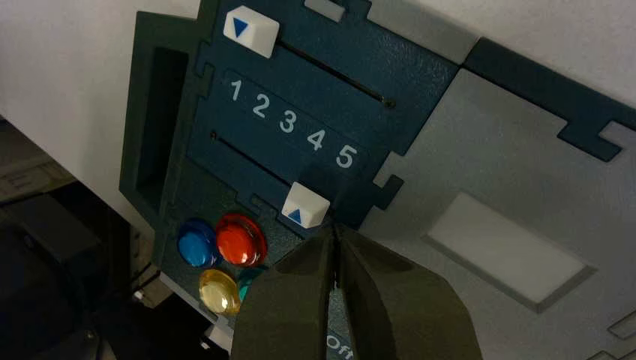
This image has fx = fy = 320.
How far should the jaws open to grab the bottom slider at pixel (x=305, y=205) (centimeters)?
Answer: I'd put it at 1.9 cm.
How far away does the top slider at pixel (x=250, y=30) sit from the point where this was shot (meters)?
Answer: The top slider at pixel (x=250, y=30) sits about 0.119 m away.
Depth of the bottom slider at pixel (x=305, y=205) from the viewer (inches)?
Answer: Around 5.5 in.
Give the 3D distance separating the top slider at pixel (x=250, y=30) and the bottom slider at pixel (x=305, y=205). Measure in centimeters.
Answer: Around 7.3 cm.
